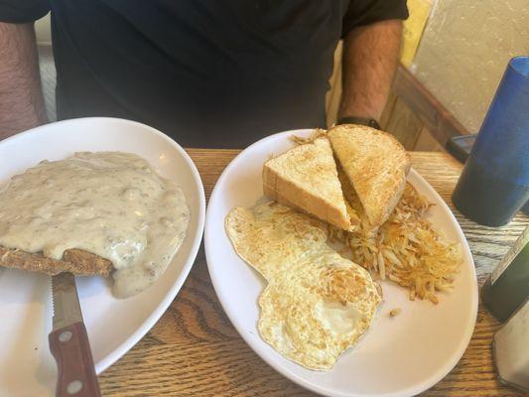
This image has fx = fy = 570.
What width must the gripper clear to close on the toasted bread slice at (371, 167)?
2.6 inches.
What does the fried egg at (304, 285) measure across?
3.5 inches.
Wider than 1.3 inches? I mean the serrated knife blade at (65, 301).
No.
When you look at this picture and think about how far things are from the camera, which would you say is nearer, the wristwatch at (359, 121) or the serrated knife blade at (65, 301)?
The serrated knife blade.
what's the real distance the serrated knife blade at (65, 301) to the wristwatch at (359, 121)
16.8 inches.
